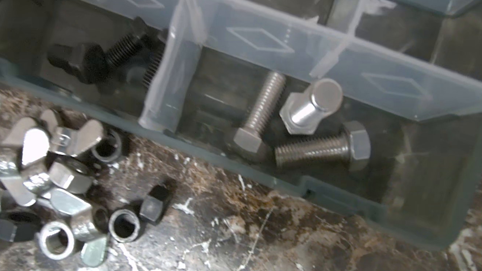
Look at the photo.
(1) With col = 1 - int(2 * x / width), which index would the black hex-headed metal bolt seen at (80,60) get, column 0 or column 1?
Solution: column 1
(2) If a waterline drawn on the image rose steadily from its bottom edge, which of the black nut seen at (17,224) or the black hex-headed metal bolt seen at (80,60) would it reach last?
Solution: the black hex-headed metal bolt
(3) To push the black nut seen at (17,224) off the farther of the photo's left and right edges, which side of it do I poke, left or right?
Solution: left
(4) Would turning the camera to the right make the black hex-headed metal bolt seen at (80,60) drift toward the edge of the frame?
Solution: yes
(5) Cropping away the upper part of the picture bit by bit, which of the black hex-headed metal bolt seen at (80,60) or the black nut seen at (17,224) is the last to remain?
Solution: the black nut
